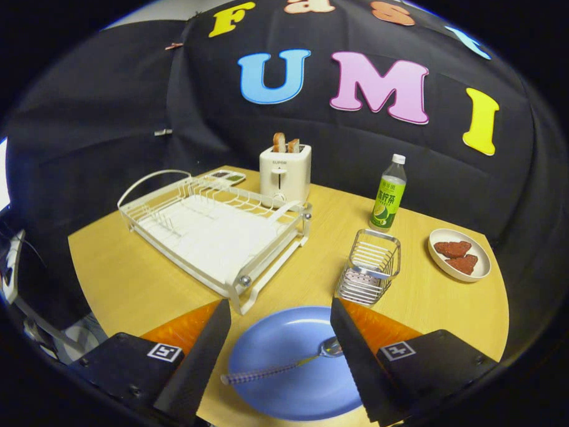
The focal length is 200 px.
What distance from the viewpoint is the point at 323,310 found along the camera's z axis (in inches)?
9.87

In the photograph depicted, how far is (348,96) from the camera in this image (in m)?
0.57

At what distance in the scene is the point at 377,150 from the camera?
0.63 meters

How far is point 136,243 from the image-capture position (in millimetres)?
402

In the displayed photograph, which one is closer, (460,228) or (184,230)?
(184,230)

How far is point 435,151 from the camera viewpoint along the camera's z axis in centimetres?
53.3

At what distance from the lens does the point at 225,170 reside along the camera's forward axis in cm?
80.3

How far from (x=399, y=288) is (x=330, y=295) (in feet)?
0.43

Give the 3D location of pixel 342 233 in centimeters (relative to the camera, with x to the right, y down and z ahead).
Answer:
(13.6, 5.2, 46.3)

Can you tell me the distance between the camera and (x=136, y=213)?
506 millimetres

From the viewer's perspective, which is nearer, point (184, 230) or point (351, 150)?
point (184, 230)

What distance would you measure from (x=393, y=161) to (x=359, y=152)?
0.29 metres

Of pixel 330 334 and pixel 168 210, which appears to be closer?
pixel 330 334

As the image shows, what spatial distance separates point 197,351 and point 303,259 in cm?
32.4

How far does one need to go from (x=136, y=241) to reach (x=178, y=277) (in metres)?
0.20

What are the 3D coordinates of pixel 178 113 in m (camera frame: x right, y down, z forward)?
(-0.570, -0.625, 0.870)

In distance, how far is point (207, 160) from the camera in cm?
100.5
